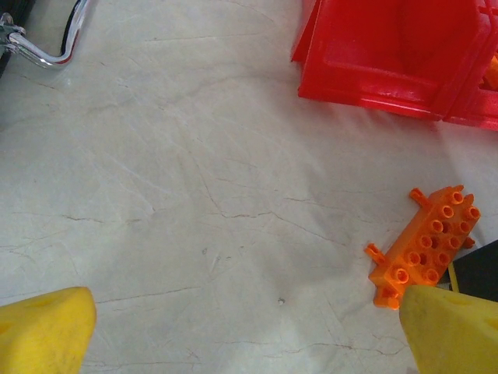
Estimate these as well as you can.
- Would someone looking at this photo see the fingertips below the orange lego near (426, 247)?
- yes
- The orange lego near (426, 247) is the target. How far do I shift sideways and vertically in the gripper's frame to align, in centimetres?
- 12.4 centimetres to the right; 5.5 centimetres down
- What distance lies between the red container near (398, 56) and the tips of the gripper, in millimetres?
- 291 millimetres
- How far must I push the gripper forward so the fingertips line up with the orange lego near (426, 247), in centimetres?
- 10.0 centimetres
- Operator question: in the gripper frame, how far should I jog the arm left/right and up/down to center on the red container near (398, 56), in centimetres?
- 14.7 centimetres to the right; 5.8 centimetres up
